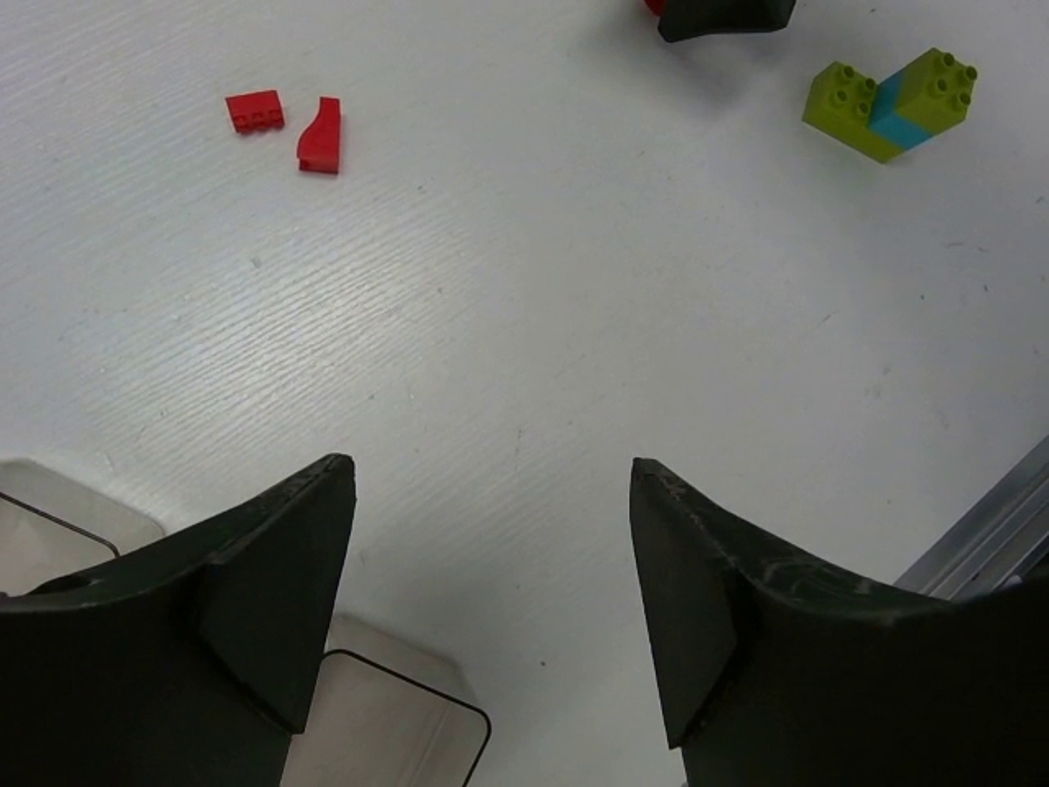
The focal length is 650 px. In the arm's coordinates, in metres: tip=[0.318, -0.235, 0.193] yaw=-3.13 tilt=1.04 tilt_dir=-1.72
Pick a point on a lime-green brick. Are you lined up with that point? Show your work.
Lime-green brick: at (935, 99)
Spot straight below the gripper: (407, 477)
Error right in the image ~ 0.274 m
Error up in the image ~ 0.207 m
Image right, in the arm's axes = (cos(yaw), sin(yaw)) = (cos(-3.13), sin(-3.13)) = (-1.000, -0.012)
Image up, in the arm's axes = (-sin(yaw), cos(yaw)) = (0.012, -1.000)
Move = error right * image right + error up * image up = 0.274 * (-1.000, -0.012) + 0.207 * (0.012, -1.000) = (-0.272, -0.210) m
New position = tip + move = (0.318, -0.235) + (-0.272, -0.210) = (0.046, -0.445) m
Length of the move = sqrt((-0.272)**2 + (-0.210)**2) = 0.344 m
Lined up (within 0.02 m)? 0.344 >= 0.02, so no
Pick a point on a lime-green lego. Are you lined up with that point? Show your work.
Lime-green lego: at (840, 105)
Spot straight below the gripper: (407, 477)
Error right in the image ~ 0.245 m
Error up in the image ~ 0.219 m
Image right, in the arm's axes = (cos(yaw), sin(yaw)) = (cos(-3.13), sin(-3.13)) = (-1.000, -0.012)
Image up, in the arm's axes = (-sin(yaw), cos(yaw)) = (0.012, -1.000)
Move = error right * image right + error up * image up = 0.245 * (-1.000, -0.012) + 0.219 * (0.012, -1.000) = (-0.242, -0.222) m
New position = tip + move = (0.318, -0.235) + (-0.242, -0.222) = (0.076, -0.457) m
Length of the move = sqrt((-0.242)**2 + (-0.222)**2) = 0.328 m
Lined up (within 0.02 m)? 0.328 >= 0.02, so no
